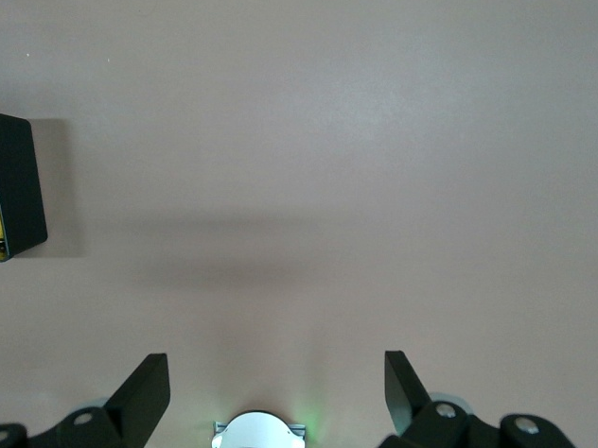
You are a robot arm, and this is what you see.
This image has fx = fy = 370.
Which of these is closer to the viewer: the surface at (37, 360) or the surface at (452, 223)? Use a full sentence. Between the surface at (37, 360) and the surface at (452, 223), the one closer to the camera is the surface at (452, 223).
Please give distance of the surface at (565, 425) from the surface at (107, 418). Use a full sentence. Taking depth into account, the surface at (565, 425) and the surface at (107, 418) are 0.894 m apart.
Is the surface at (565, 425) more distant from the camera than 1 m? nope
